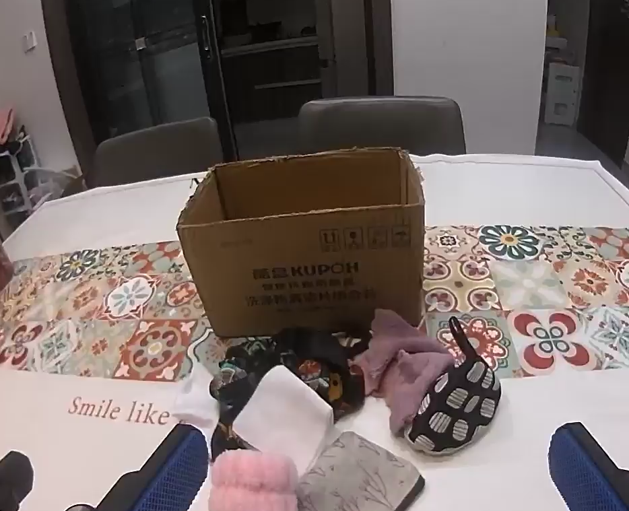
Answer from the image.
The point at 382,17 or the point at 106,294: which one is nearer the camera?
point at 106,294
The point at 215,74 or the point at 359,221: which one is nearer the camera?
point at 359,221
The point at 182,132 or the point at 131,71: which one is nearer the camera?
point at 182,132
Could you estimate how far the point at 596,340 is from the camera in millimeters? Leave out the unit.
380
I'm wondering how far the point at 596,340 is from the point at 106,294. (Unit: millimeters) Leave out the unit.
673
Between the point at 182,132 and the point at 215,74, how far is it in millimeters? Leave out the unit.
891
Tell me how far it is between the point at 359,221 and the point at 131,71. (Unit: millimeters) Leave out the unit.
1875
